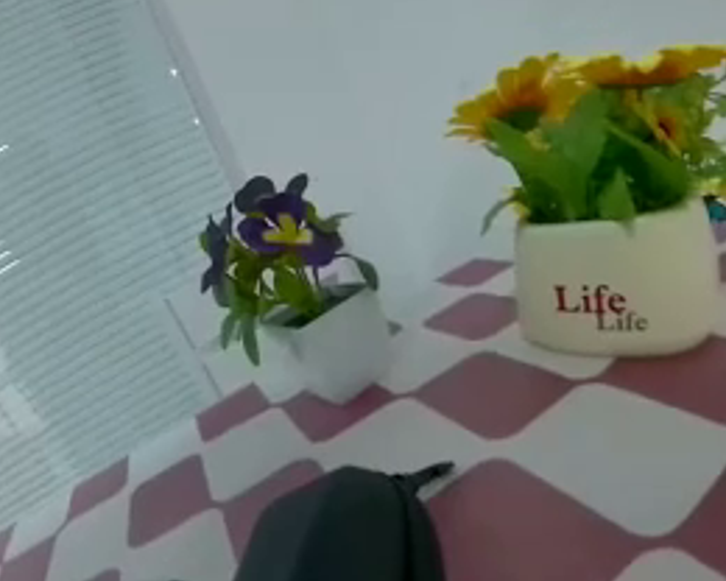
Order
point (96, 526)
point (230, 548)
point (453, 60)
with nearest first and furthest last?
1. point (230, 548)
2. point (96, 526)
3. point (453, 60)

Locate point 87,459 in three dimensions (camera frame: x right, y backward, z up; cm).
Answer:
(-53.6, -67.2, -31.1)

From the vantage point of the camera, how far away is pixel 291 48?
785 millimetres

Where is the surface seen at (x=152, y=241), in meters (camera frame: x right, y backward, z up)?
(-0.378, -0.721, 0.100)

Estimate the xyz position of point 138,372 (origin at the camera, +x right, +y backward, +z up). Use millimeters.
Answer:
(-423, -716, -143)

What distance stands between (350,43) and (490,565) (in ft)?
2.558

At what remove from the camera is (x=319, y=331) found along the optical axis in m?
0.260

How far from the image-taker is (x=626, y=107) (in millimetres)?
188

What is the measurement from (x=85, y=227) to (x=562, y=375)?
0.758m

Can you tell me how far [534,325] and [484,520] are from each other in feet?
0.457

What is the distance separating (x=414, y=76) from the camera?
2.080ft

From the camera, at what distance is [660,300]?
0.195m

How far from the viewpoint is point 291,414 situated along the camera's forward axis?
0.964 feet

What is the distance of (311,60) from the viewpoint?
0.791m

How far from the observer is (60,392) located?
64.7 centimetres

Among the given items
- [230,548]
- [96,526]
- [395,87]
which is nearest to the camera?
[230,548]

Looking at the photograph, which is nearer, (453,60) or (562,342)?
(562,342)

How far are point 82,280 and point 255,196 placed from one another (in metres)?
0.577

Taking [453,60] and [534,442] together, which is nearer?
[534,442]

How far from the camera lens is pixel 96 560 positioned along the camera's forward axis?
20.0cm

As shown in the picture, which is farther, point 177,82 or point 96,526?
point 177,82

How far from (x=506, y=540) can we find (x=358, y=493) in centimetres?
8.0

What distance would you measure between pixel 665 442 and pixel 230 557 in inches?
8.27
